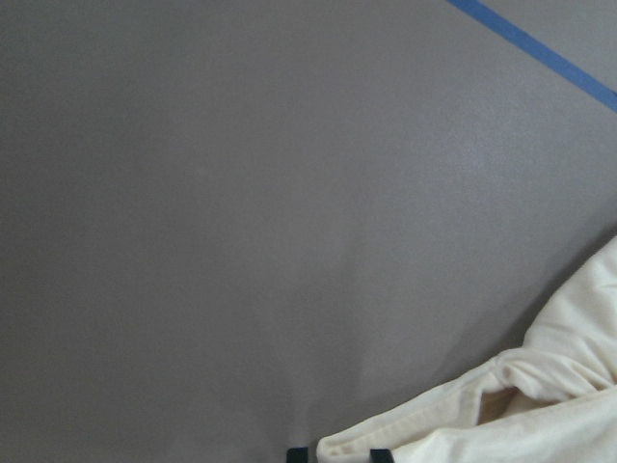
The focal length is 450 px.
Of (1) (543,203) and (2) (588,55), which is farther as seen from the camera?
(2) (588,55)

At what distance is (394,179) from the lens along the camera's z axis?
195mm

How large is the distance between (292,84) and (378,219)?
6.8cm

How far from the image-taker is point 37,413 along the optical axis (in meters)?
0.151

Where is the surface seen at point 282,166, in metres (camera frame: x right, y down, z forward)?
(-0.011, -0.028, 0.184)

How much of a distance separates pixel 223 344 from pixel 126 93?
4.10 inches

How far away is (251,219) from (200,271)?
0.092ft

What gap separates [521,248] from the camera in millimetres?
202

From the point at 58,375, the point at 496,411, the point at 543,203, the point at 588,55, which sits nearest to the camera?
the point at 58,375

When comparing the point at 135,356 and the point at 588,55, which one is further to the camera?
the point at 588,55

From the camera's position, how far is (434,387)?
0.185 metres

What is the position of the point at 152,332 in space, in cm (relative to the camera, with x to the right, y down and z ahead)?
(-5.7, 3.6, 16.3)

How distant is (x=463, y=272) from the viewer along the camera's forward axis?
0.194m

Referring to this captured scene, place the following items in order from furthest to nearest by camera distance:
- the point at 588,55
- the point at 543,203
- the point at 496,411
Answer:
the point at 588,55 > the point at 543,203 > the point at 496,411

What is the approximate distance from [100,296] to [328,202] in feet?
0.307

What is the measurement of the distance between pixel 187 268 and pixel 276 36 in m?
0.106

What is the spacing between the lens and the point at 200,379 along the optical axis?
0.164m

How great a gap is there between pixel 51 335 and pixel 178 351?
4.3 centimetres

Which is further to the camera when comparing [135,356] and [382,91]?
[382,91]

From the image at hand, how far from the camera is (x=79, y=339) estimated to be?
15.7cm

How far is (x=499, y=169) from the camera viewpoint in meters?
0.206

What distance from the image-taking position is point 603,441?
0.175 metres

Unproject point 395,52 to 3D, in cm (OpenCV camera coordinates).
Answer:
(4.0, -8.3, 20.5)
